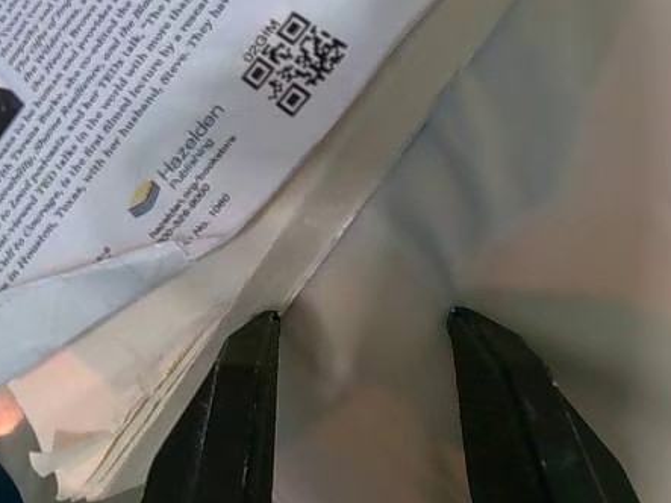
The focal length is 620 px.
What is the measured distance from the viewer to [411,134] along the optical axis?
0.362ft

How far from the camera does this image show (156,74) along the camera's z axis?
0.109 meters

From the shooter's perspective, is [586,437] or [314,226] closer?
[586,437]

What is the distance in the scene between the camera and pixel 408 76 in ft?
0.343

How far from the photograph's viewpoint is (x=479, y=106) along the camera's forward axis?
0.108 metres

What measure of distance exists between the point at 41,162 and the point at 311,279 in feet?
0.182

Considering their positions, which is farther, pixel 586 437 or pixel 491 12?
pixel 491 12

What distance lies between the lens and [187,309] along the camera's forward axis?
104 mm

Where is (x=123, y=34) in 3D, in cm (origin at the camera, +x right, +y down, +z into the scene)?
(-3.9, -4.0, 11.1)

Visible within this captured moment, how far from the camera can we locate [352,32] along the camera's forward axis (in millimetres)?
103

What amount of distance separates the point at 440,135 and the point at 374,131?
1.2cm

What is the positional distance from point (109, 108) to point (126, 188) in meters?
0.016

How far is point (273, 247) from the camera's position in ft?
0.342

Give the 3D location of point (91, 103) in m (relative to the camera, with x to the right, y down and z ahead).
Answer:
(-0.046, -0.028, 0.112)

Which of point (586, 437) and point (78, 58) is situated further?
point (78, 58)

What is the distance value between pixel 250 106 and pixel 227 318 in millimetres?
37

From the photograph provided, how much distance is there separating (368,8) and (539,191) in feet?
0.139

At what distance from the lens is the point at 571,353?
100 millimetres

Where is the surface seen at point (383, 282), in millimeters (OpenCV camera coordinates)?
(9, 6, 110)

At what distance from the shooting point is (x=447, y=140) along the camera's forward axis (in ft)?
0.358

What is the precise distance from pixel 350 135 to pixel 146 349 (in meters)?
0.051
